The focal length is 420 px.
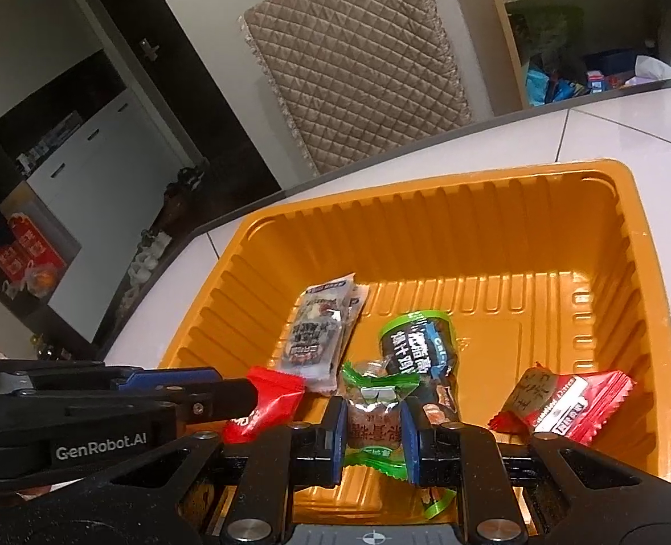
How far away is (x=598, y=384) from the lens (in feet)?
0.468

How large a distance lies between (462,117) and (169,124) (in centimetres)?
250.5

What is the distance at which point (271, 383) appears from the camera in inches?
10.01

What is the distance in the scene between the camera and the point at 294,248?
0.327 m

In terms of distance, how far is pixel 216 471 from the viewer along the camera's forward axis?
81mm

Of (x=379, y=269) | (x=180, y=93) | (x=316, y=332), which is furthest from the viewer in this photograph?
(x=180, y=93)

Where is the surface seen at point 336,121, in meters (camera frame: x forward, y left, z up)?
(1.006, 0.001, 0.374)

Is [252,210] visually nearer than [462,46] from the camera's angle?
Yes

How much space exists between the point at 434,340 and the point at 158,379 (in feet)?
0.485

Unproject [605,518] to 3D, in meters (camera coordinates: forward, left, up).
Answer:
(0.048, -0.042, -0.038)

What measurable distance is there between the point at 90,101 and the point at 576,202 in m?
2.893

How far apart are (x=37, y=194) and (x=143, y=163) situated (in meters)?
0.914

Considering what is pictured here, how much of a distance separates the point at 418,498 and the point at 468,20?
3.804 ft

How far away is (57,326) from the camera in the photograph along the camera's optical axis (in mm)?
1778

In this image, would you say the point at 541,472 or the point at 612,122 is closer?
the point at 541,472

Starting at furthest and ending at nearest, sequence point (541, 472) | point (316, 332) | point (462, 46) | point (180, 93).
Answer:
1. point (180, 93)
2. point (462, 46)
3. point (316, 332)
4. point (541, 472)

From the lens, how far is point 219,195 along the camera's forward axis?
2.581 m

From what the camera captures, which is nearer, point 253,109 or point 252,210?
point 252,210

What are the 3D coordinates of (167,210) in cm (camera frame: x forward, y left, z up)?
(261.0, 110.0, 41.5)

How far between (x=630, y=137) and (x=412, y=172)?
8.55 inches

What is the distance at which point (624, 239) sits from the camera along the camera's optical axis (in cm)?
16.9

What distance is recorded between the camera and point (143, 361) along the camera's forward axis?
389 millimetres

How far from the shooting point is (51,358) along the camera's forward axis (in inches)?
70.87
